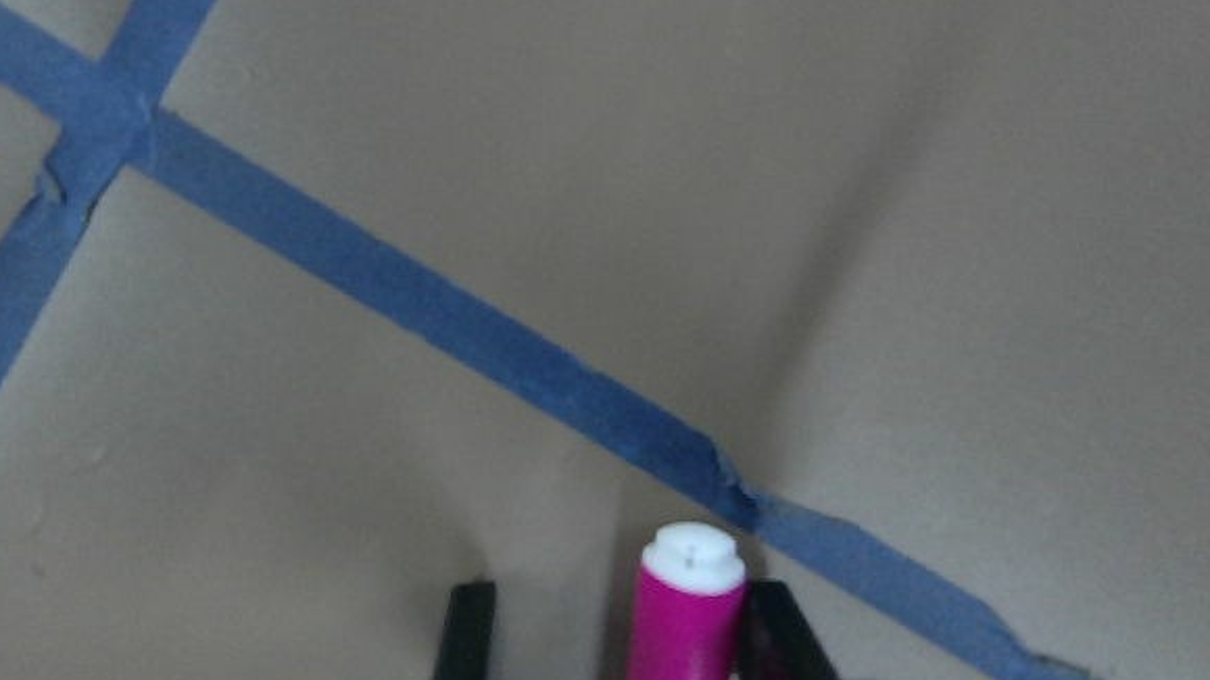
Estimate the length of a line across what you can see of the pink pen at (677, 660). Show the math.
Real size ~ 1.5 cm
Endpoints: (629, 653), (732, 669)
Size in pixels = sqrt((732 - 629)**2 + (669 - 653)**2) = 104 px
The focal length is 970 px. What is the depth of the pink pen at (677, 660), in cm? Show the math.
Depth = focal length * real size / size in pixels = 970 * 1.5 / 104 = 14.0 cm
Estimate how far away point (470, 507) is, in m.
0.151
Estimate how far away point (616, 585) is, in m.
0.153
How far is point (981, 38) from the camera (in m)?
0.142
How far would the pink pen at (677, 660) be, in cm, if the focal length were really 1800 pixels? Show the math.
Depth = focal length * real size / size in pixels = 1800 * 1.5 / 104 = 26.0 cm
